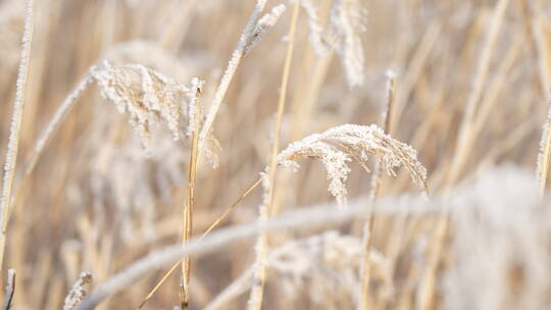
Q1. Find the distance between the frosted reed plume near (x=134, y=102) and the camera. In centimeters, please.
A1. Somewhere near 99.9cm.

